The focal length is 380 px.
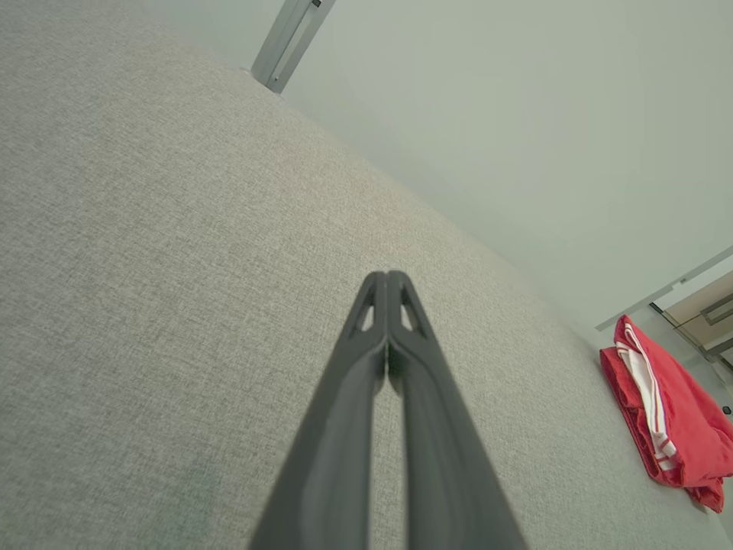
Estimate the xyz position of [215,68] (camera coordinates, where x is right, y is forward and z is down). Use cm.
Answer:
(-13.6, 33.0, -18.7)

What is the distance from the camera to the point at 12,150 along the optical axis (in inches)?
6.59

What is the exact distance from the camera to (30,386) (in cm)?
13.1

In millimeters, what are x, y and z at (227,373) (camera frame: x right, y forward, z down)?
(-62, 171, 45)

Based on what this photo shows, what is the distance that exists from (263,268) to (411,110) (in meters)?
0.55

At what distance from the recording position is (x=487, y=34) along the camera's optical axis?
0.57 meters

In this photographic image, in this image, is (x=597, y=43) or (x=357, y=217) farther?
(x=597, y=43)

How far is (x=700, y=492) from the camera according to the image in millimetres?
402

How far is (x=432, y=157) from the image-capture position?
70.0 centimetres

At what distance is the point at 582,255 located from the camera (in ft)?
2.62

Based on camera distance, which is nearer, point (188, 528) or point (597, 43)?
point (188, 528)

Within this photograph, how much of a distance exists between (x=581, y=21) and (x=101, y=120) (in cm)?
66.6

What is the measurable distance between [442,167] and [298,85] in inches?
11.97

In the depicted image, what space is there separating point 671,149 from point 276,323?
792mm

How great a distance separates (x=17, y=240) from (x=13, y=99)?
0.301 ft

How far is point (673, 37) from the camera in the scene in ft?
1.77

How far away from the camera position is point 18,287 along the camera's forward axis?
0.14m

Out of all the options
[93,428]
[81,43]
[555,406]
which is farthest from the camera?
[555,406]

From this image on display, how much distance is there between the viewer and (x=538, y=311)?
17.28 inches

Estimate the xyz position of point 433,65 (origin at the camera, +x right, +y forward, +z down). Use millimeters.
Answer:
(113, 605, -352)

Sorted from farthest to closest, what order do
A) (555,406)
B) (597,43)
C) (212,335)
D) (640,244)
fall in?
(640,244) → (597,43) → (555,406) → (212,335)

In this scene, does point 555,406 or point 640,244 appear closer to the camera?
point 555,406

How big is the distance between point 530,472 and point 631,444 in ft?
0.68
